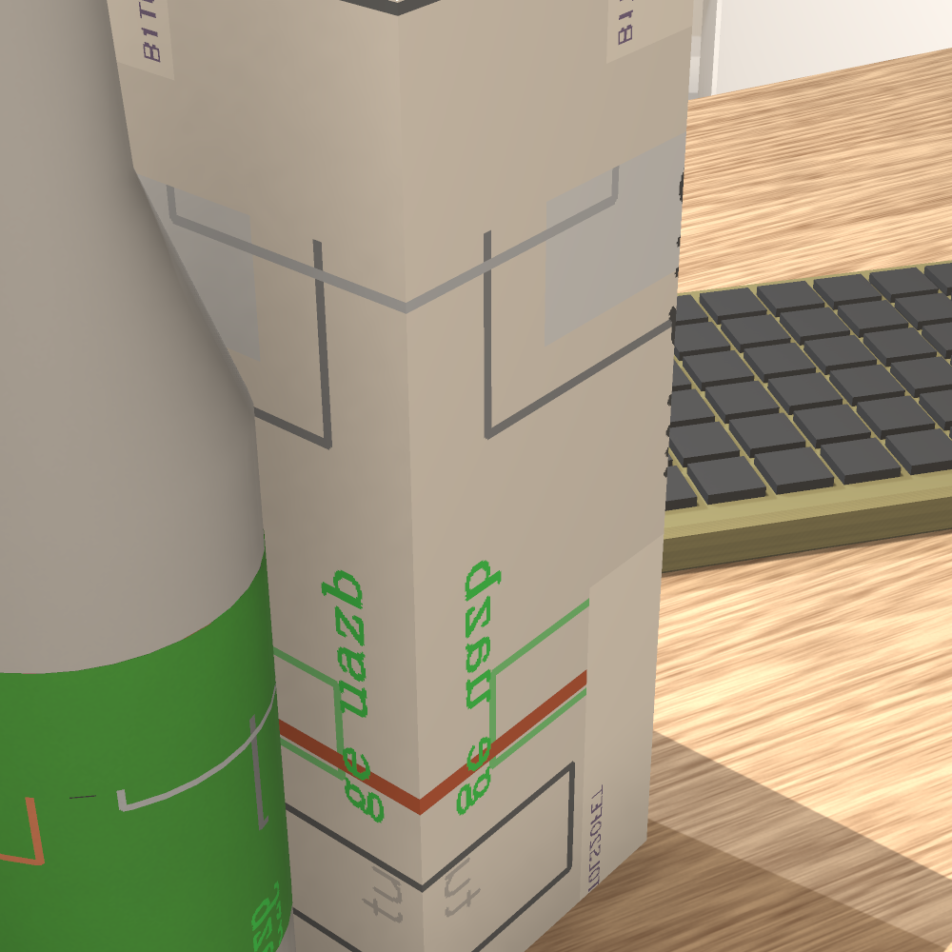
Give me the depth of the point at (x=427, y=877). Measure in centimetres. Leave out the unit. 33.6
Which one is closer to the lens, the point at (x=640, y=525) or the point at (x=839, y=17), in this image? point at (x=640, y=525)
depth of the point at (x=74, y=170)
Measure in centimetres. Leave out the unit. 24.7
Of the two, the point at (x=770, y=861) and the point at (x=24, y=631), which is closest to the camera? point at (x=24, y=631)
